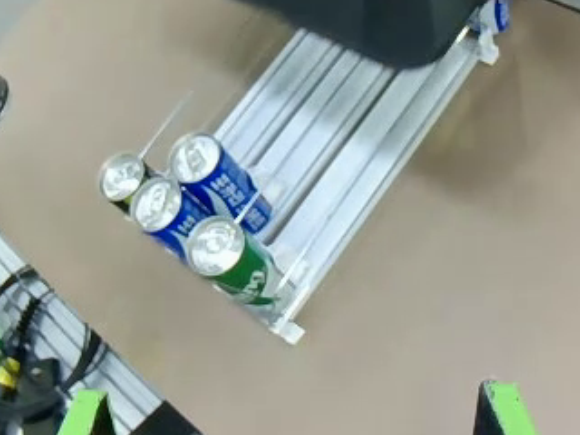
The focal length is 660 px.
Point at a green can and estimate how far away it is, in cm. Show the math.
Pixel: (223, 254)
Endpoints: (221, 287), (259, 243)
Size in the image = √((259 − 221)² + (287 − 243)²) = 58 px
Real size ≈ 4.8 cm
Distance from the camera = focal length × real size / size in the image = 660 × 4.8 / 58 = 54.6 cm
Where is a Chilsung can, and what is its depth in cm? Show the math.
Pixel: (203, 164)
Endpoints: (203, 201), (239, 165)
Size in the image = √((239 − 203)² + (201 − 165)²) = 51 px
Real size ≈ 4.8 cm
Distance from the camera = focal length × real size / size in the image = 660 × 4.8 / 51 = 62.1 cm
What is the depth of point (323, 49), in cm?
76.1
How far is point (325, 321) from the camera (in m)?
0.63
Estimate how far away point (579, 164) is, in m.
0.61
